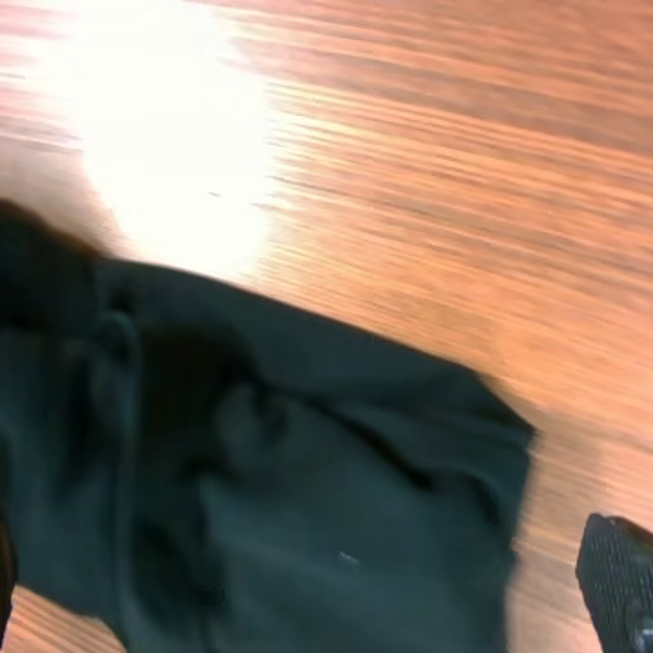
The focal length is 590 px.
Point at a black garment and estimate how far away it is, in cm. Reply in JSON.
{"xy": [249, 468], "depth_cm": 22.6}
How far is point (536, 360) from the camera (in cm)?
22.2
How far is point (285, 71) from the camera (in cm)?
23.9
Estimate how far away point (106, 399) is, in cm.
21.9
